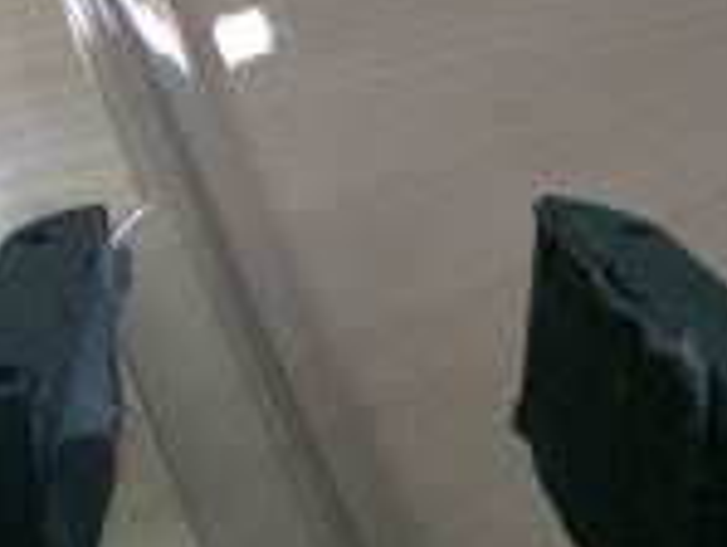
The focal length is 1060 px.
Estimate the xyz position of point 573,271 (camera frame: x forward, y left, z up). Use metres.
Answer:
(0.091, -0.017, 0.000)

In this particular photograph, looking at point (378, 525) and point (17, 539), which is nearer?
point (17, 539)

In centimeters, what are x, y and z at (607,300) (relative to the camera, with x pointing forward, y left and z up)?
(8.4, -1.8, -0.2)

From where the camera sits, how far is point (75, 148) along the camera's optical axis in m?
0.119

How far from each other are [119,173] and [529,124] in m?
0.068

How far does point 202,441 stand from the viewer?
10.0cm

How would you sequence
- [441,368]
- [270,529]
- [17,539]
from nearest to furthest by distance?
[17,539] < [270,529] < [441,368]

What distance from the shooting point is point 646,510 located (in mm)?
81

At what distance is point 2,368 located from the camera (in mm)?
71

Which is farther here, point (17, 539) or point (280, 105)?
point (280, 105)

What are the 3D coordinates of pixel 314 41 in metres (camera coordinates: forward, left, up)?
(0.143, 0.007, 0.032)

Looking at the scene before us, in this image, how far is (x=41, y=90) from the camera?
0.119 meters

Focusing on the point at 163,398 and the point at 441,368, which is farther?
the point at 441,368

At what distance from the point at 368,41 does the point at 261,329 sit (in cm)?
5.4

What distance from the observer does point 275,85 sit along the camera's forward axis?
12.8 centimetres

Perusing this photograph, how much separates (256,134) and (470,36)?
0.048 metres

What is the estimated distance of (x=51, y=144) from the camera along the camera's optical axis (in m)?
0.118

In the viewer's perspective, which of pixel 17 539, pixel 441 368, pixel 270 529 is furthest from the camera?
pixel 441 368

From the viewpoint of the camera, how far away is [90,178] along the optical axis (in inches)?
4.56

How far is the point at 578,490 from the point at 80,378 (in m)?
0.042

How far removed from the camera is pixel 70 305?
3.15 inches

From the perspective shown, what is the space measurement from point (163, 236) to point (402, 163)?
38 mm

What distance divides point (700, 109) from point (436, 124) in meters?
0.053
